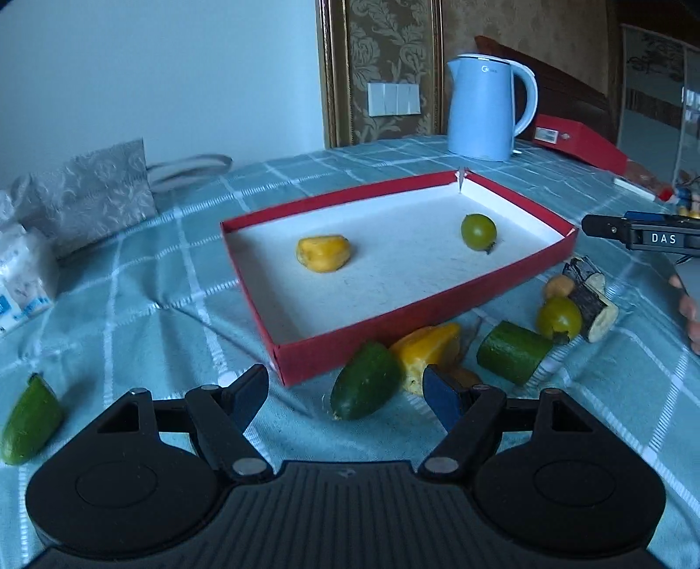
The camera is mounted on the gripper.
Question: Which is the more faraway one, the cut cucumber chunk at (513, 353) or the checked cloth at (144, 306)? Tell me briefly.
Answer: Farther: the checked cloth

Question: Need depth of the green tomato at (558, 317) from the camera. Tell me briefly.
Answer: The green tomato at (558, 317) sits about 0.189 metres away.

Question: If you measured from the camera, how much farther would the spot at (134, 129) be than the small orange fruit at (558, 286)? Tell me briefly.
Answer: The gap is 0.297 metres.

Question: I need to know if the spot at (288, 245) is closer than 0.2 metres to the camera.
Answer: nope

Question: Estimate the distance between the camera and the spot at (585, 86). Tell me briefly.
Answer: Estimated at 1.315 metres.

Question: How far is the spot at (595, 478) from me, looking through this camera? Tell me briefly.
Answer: Approximately 0.045 metres.

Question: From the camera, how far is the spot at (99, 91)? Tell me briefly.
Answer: I'd estimate 0.424 metres.

